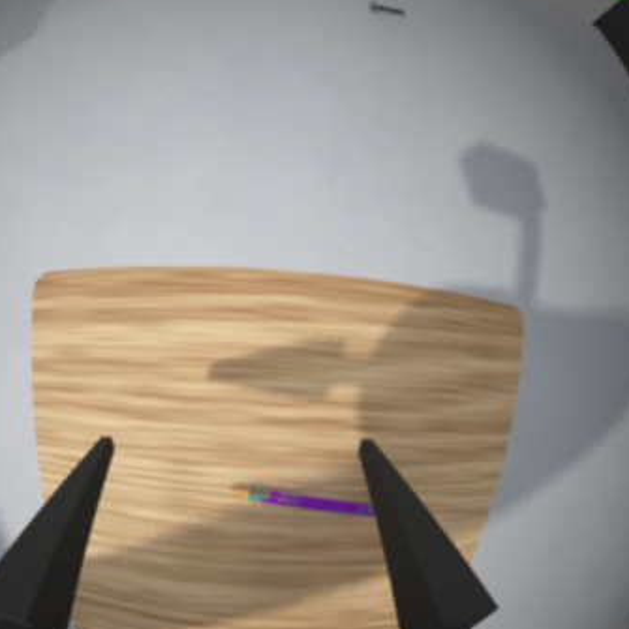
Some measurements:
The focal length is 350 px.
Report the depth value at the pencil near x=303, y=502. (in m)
0.162 metres.
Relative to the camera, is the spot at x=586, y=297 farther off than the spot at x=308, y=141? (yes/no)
Yes.
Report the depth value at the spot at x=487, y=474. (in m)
0.188 metres.
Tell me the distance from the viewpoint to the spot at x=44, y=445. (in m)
0.146 metres.
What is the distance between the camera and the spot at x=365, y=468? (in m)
0.123 metres.
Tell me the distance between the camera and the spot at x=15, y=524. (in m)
0.137 metres.
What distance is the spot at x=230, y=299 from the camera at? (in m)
0.168 metres.
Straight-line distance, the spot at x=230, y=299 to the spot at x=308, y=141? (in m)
0.099 metres.
